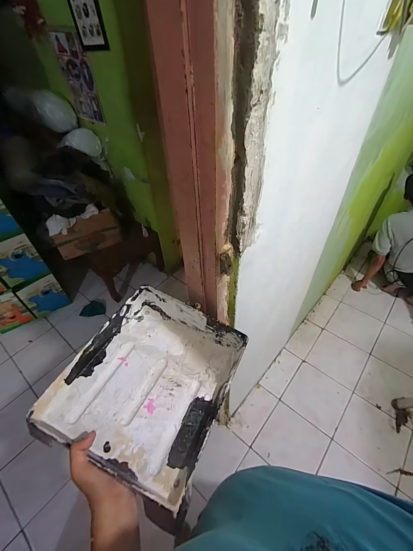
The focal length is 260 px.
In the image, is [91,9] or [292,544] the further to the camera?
[91,9]

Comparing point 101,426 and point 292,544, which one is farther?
point 101,426

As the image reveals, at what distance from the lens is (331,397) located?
1463 mm

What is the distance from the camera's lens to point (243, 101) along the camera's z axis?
334 millimetres

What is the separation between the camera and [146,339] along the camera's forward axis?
0.607 meters

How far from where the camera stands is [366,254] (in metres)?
2.222

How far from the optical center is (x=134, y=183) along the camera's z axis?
74.90 inches

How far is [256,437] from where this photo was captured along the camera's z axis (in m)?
1.373

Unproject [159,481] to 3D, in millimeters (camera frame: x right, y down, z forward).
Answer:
(-75, 331, 409)

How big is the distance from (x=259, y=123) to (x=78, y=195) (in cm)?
146.6

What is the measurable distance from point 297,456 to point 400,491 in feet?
1.523

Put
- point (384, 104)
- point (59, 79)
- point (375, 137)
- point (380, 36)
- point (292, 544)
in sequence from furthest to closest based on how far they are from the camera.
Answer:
point (59, 79) > point (375, 137) > point (384, 104) > point (380, 36) > point (292, 544)

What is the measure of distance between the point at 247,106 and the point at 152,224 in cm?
183.1

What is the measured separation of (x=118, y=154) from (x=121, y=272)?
0.882 meters

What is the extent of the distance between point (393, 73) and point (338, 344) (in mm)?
1467

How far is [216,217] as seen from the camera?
438mm

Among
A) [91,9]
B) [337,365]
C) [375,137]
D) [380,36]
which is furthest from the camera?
[337,365]

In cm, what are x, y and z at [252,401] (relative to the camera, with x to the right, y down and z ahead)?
(26.9, 73.2, 148.1)

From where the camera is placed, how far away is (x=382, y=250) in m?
1.687

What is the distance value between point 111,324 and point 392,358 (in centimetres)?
181.0

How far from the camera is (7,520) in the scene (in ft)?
4.345

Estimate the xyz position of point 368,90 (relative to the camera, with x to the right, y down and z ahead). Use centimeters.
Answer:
(40.2, -45.7, 63.2)

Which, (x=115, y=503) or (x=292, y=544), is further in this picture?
(x=115, y=503)
